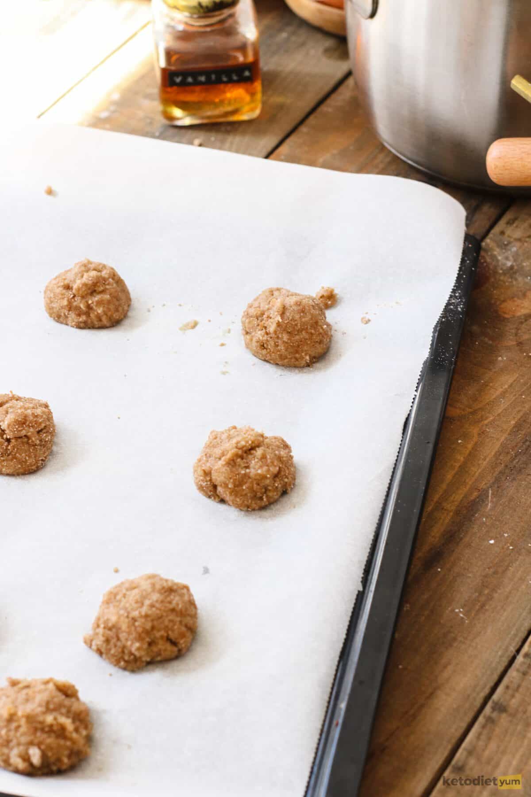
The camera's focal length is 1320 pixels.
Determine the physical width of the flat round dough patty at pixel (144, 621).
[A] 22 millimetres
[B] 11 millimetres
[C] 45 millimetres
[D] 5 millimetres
C
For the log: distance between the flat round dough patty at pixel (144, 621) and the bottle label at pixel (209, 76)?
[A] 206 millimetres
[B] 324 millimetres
B
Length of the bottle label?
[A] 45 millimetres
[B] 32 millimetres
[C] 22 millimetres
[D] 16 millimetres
A
